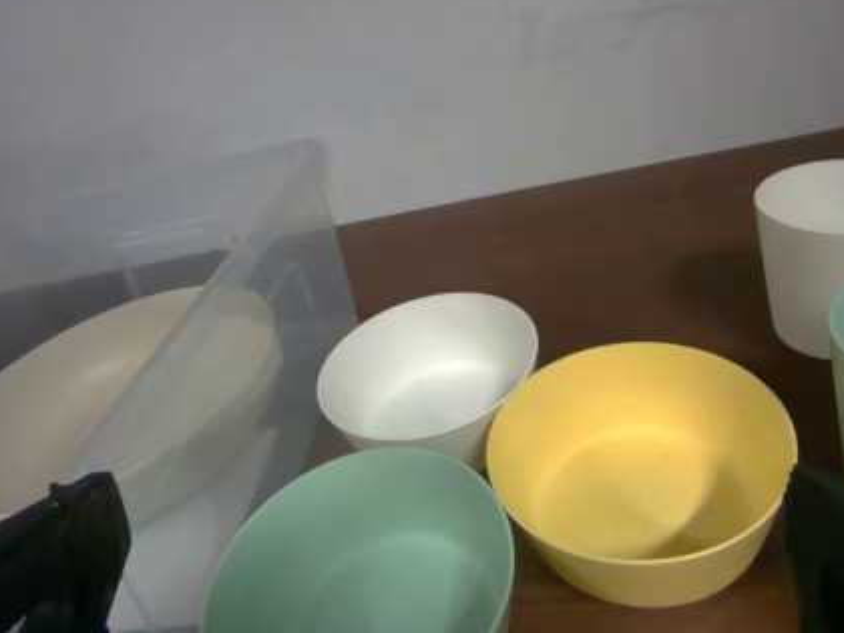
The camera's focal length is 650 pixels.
How far should I advance the hand so its fingertips are level with the green bowl @ (370,553)?
14.4 cm
Lining up with the green bowl @ (370,553) — what's the left/right and up/down move for the gripper?
3.2 cm to the left and 17.0 cm down
To center the gripper on the white bowl @ (418,374), go left or right?
left
How much left-right adjustment before the fingers are lined up with the yellow bowl @ (642,439)?
9.8 cm to the right
